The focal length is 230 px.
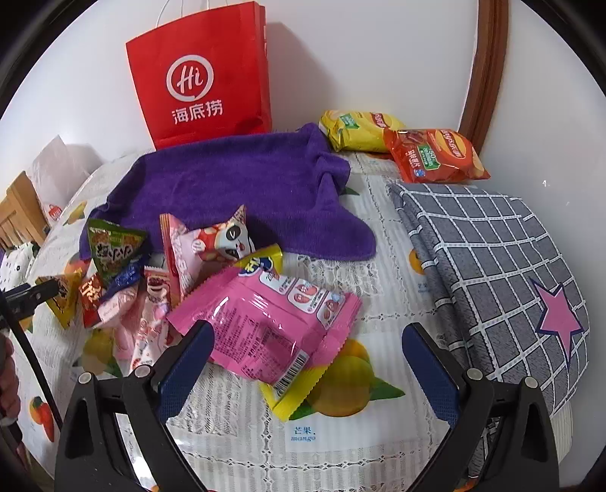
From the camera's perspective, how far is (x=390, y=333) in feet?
0.59

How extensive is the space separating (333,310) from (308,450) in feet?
0.35

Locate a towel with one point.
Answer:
[242,189]

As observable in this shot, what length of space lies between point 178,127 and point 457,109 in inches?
24.19

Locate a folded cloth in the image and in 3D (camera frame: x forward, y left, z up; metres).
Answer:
(492, 273), at (0.183, -0.189, -0.016)

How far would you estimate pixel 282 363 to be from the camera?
0.13 metres

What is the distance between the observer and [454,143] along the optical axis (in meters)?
0.30

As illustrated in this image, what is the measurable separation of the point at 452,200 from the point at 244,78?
1.135 ft

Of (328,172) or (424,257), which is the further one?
(328,172)

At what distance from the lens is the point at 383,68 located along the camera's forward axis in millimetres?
342

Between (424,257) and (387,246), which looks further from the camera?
(387,246)

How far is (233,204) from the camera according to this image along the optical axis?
272 millimetres

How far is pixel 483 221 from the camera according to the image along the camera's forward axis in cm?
23.6

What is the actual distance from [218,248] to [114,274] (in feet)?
0.46

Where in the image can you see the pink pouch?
(272, 321)

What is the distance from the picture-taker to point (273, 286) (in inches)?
5.92

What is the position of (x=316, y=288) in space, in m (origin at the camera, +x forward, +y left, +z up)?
(0.160, -0.006, -0.022)

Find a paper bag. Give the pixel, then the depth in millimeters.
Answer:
[201, 75], 248 millimeters

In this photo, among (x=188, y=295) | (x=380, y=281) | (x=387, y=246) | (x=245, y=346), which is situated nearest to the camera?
(x=245, y=346)

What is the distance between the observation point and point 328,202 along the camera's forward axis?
224 millimetres

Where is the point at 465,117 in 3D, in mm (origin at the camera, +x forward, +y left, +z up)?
(397, -388, 344)
